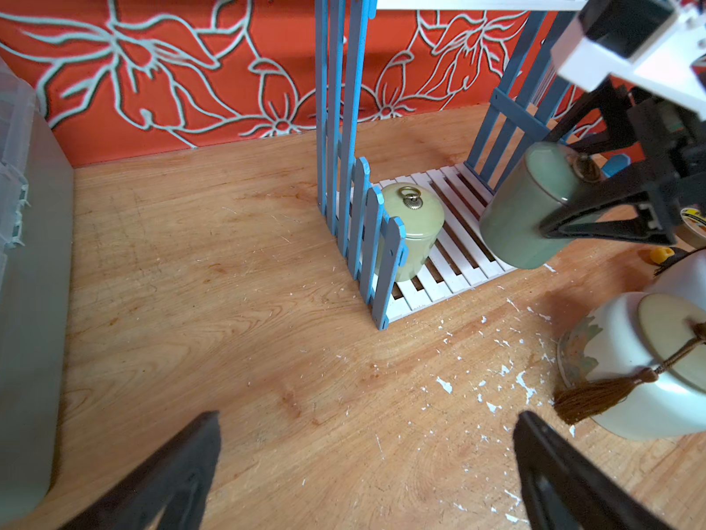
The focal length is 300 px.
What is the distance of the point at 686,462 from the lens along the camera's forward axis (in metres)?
0.31

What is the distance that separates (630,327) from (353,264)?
29.3 cm

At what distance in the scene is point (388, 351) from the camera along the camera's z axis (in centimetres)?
34.3

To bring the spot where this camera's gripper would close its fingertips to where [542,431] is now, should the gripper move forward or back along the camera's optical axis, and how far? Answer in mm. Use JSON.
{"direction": "back", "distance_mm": 18}

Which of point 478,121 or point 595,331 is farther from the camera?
point 478,121

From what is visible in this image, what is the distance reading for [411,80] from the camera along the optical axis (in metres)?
0.62

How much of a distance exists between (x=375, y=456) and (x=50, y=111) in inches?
22.99

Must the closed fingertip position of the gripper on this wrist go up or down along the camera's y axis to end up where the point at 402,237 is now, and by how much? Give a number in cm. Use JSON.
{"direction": "up", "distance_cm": 6.8}

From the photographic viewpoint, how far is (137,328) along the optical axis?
13.01 inches

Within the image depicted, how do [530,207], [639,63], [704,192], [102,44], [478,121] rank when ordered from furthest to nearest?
[478,121]
[102,44]
[530,207]
[704,192]
[639,63]

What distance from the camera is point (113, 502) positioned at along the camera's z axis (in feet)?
0.21

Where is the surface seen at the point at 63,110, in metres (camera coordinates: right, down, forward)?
(-0.401, -0.201, 0.421)

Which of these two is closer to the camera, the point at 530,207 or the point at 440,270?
the point at 530,207

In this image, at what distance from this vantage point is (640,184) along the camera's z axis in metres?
0.20

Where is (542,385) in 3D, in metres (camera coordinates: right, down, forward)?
(0.220, 0.130, 0.339)

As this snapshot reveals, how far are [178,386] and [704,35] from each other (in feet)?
1.47

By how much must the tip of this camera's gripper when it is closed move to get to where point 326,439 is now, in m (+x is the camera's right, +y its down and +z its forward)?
(-0.028, 0.108, 0.193)

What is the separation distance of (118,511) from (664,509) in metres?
0.45

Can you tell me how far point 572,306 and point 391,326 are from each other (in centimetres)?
26.2

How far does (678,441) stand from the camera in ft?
1.04

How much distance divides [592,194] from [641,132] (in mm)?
48

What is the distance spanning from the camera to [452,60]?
628 millimetres

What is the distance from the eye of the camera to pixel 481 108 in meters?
0.70

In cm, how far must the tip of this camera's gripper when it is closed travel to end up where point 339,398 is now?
22.9

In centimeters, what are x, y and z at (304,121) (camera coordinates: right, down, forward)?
(-9.3, -26.4, 57.9)

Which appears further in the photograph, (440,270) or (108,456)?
(440,270)

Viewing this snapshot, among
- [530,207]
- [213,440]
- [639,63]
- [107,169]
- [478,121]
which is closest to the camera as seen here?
[213,440]
